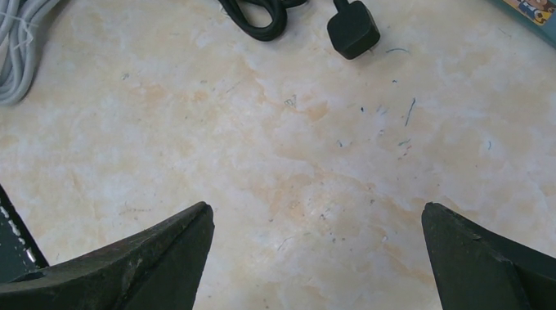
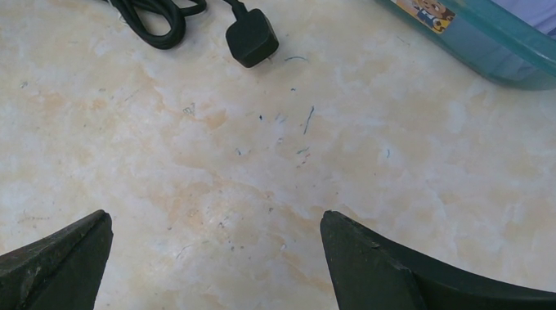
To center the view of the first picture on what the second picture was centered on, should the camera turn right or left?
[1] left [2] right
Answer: 2
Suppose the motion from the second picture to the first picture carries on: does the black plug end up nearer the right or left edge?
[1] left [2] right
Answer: 2
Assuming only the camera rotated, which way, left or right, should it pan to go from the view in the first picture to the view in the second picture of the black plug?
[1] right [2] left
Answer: 1
